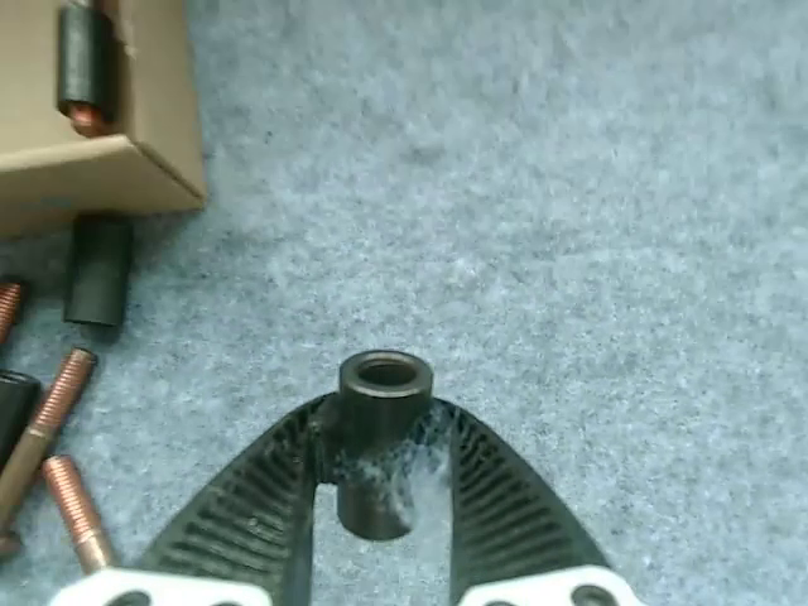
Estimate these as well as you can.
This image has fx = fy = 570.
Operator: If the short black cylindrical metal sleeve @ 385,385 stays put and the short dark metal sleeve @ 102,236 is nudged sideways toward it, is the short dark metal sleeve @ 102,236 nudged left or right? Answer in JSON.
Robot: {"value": "right"}
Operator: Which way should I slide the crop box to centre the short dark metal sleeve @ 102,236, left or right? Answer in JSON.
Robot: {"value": "left"}
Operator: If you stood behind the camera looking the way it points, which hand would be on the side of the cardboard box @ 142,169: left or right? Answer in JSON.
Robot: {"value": "left"}
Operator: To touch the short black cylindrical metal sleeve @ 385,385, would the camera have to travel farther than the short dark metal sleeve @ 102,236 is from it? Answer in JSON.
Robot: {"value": "no"}
